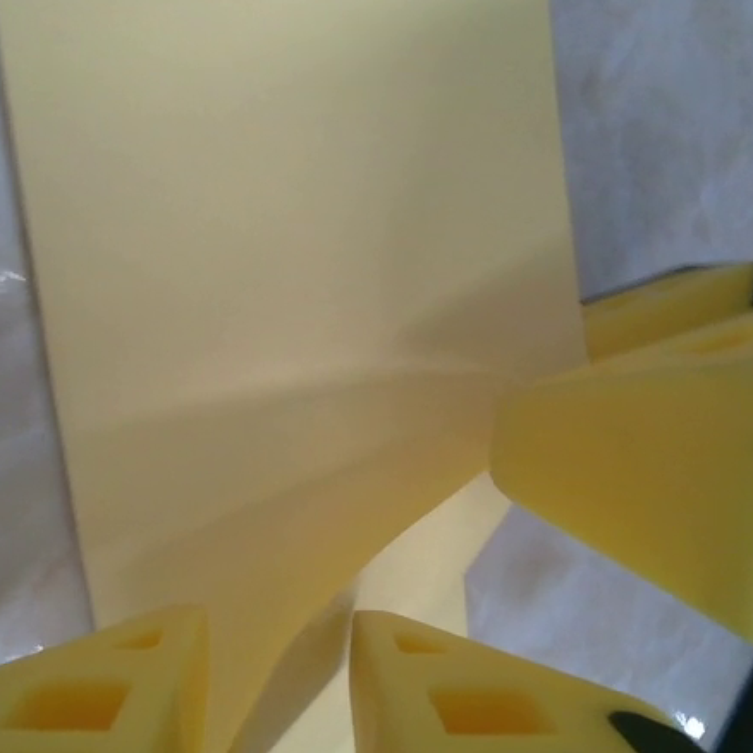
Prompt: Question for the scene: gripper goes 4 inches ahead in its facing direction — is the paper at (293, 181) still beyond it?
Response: no

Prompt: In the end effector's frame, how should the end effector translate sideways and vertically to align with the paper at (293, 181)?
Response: right: 0.1 inches; up: 2.0 inches

